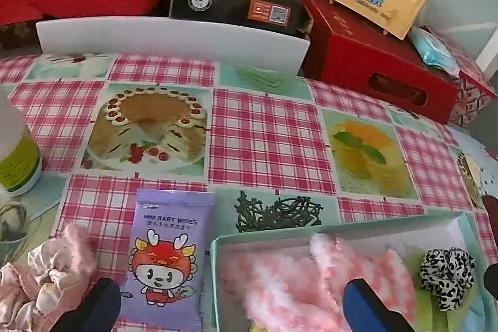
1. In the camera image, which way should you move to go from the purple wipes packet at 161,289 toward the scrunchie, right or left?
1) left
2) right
2
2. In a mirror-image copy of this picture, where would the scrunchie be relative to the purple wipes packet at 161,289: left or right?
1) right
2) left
2
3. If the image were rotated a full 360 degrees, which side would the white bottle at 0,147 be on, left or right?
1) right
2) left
2
